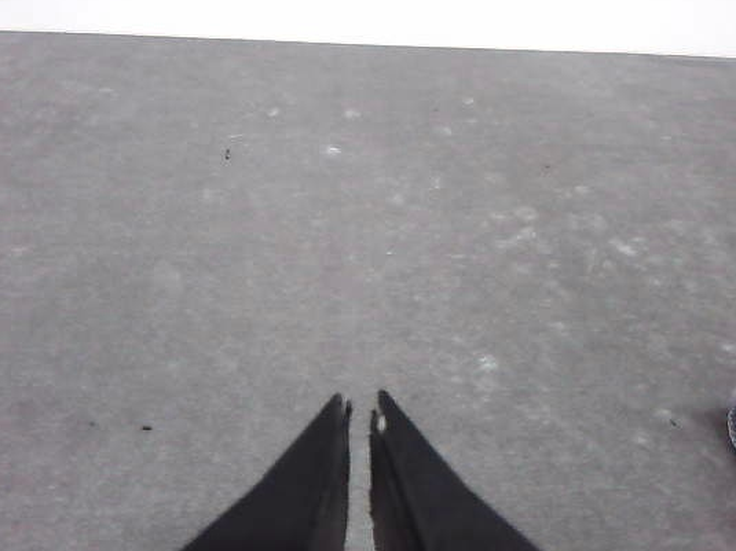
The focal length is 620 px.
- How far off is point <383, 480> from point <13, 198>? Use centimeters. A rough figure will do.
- approx. 37 centimeters
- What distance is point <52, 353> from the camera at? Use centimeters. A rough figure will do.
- approx. 28 centimeters
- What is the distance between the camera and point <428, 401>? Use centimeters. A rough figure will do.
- approx. 28 centimeters
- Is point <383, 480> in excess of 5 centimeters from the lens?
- yes
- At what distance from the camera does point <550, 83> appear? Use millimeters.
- approx. 632 millimeters
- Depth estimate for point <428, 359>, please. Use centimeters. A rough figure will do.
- approx. 30 centimeters
